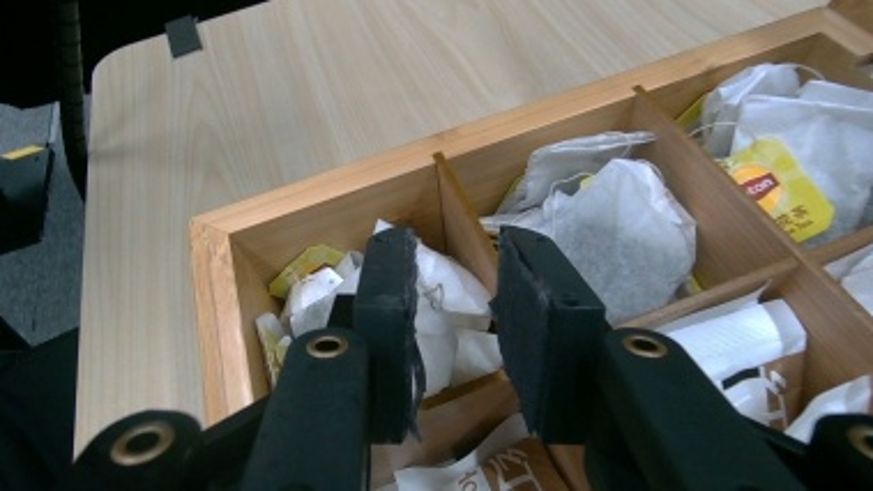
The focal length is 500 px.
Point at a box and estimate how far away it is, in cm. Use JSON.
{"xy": [431, 183], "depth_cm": 16.1}
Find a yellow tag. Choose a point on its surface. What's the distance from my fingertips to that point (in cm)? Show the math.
Where the fingertips would meet: pixel (450, 270), depth ≈ 11.2 cm
Yellow tag: pixel (763, 169), depth ≈ 15.0 cm
Forward = object depth - fingertip depth = 15.0 - 11.2 = 3.8 cm
Right of the fingertips ≈ 9.8 cm
Down from the fingertips ≈ -2.8 cm
Distance = √(forward² + right² + down²) = √(3.8² + 9.8² + (-2.8)²) = 10.9 cm
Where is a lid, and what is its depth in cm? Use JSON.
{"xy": [864, 1], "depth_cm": 16.6}
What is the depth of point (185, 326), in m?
0.219
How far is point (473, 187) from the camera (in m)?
0.168
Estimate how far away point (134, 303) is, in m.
0.229
